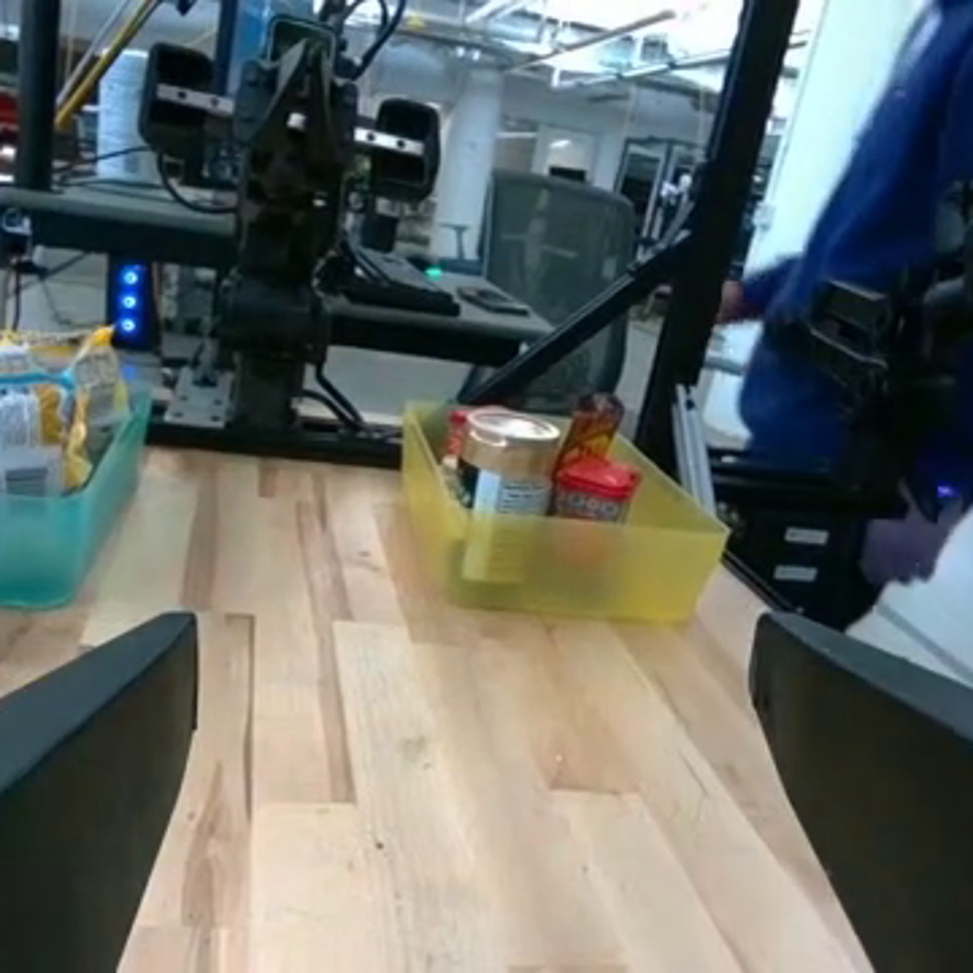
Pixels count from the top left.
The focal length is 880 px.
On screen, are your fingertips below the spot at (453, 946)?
no
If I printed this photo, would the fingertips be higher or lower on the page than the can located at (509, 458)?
lower
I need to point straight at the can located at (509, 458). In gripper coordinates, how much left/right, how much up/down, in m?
right by 0.050 meters / down by 0.100 meters
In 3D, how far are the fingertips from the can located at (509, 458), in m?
about 0.412 meters
